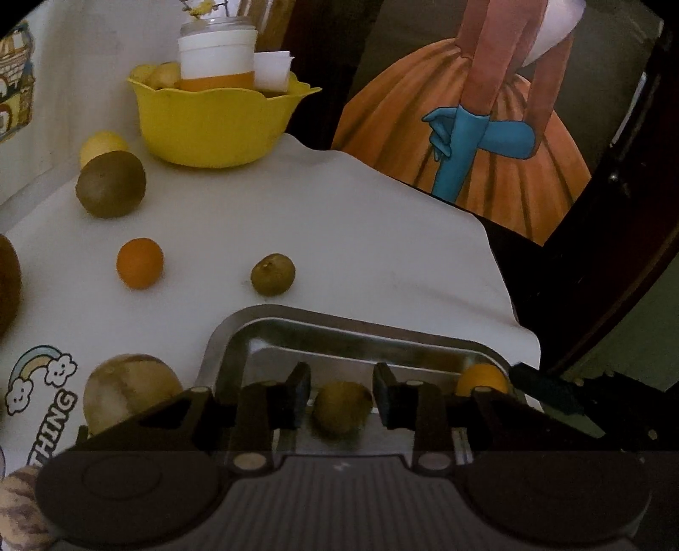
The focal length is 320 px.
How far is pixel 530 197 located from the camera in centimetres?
61.7

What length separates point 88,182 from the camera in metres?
0.17

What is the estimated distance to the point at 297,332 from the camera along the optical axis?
181 mm

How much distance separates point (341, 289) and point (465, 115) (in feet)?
1.72

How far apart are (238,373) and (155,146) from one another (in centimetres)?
25.3

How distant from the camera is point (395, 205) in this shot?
1.172ft

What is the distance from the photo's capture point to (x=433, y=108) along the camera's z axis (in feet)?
1.73

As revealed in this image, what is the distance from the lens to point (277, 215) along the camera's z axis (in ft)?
0.89

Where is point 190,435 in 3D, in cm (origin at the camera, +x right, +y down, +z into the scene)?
(-3.8, 3.5, 6.6)

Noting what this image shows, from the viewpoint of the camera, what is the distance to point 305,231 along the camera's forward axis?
268mm

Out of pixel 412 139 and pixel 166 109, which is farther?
pixel 412 139

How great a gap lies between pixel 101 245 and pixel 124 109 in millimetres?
203

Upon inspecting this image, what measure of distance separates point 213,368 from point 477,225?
0.39 meters

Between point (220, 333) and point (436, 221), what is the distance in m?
0.29

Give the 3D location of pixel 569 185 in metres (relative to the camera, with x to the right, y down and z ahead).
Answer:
(0.544, -0.259, 0.572)

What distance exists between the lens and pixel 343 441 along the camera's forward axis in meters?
0.15

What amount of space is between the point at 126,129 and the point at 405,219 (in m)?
0.35

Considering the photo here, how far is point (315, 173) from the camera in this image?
35.0 centimetres

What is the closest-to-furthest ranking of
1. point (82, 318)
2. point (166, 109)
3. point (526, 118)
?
point (82, 318)
point (166, 109)
point (526, 118)

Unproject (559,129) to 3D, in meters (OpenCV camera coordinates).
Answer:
(0.474, -0.358, 0.489)

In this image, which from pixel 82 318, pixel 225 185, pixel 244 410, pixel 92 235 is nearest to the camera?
pixel 244 410

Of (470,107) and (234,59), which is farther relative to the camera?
(470,107)

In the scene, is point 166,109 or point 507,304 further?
point 507,304
